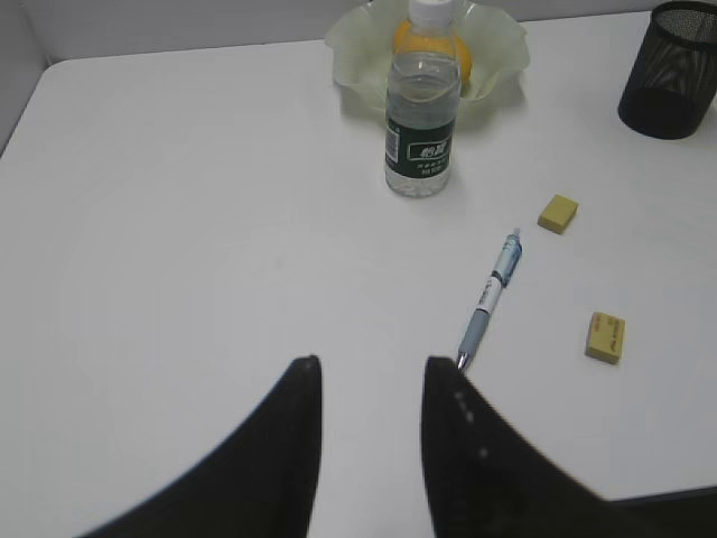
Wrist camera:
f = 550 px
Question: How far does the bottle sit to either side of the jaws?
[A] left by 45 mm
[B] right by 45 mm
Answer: [B] right by 45 mm

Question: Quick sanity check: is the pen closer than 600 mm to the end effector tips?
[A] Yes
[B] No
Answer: [A] Yes

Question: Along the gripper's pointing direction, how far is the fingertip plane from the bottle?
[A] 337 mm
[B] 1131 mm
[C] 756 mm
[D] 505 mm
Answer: [A] 337 mm

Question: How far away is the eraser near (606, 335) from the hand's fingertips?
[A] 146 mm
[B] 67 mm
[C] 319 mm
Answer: [C] 319 mm

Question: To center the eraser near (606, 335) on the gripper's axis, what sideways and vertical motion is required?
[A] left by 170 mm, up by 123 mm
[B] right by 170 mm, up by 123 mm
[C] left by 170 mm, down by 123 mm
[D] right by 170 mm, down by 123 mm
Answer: [D] right by 170 mm, down by 123 mm

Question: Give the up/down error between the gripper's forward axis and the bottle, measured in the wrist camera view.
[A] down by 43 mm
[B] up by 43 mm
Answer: [B] up by 43 mm

